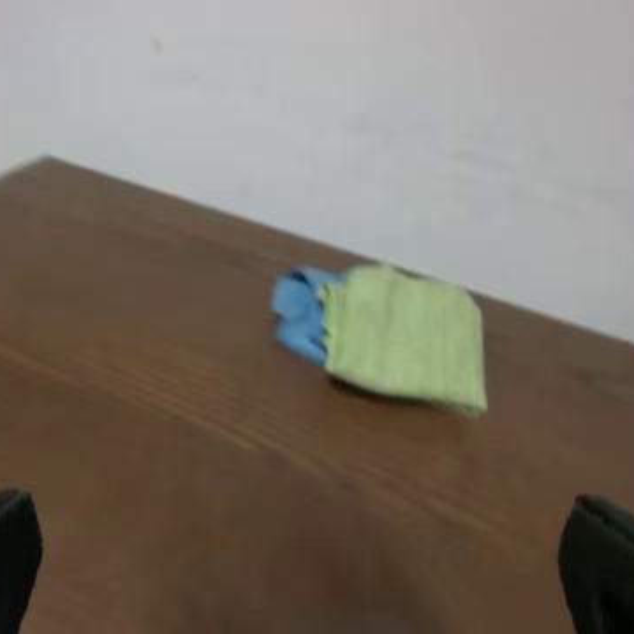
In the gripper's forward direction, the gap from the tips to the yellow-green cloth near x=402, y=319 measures 15.4 inches.
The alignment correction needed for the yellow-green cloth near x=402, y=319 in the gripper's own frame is 3.8 inches right and 6.1 inches down.
